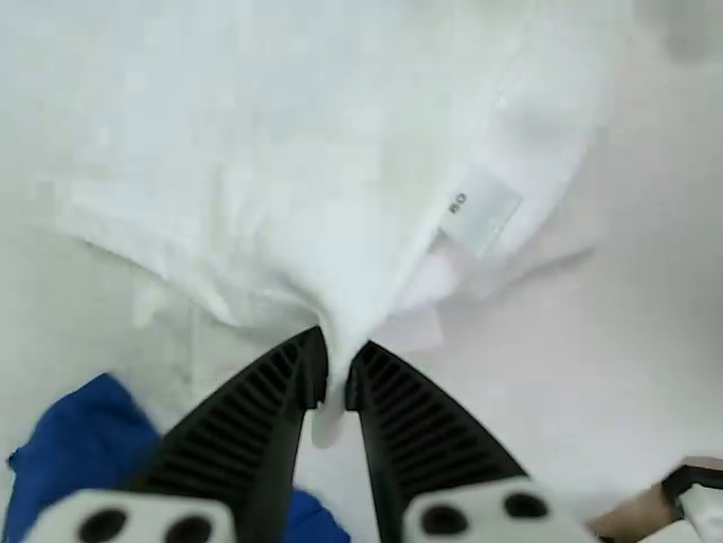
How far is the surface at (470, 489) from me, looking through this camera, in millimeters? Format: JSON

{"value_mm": 78}

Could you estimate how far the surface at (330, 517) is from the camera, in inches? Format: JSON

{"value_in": 9.6}

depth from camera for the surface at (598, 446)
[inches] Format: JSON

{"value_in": 8.7}

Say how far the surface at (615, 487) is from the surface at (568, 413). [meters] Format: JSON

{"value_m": 0.043}

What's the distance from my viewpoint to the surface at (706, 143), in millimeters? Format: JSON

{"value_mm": 179}

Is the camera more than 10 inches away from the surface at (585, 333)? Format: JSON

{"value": false}

